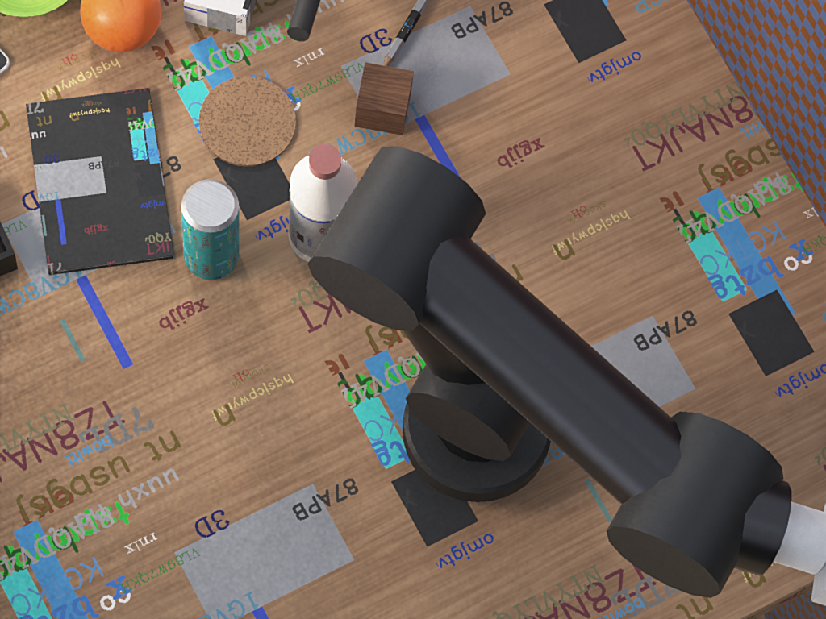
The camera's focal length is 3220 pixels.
**For the book, is its width over 0.6 feet?
A) Yes
B) No**
B

**teleop here, will the block at (383, 98) fit between the pads at 0.23 feet open?
A) No
B) Yes**
B

**Please tell me the depth of the block at (383, 98) as seen from the camera.
A) 17.0 feet
B) 10.2 feet
C) 28.2 feet**
B

**Give me the depth of the book.
A) 15.5 feet
B) 6.7 feet
C) 4.4 feet
D) 10.2 feet**
D

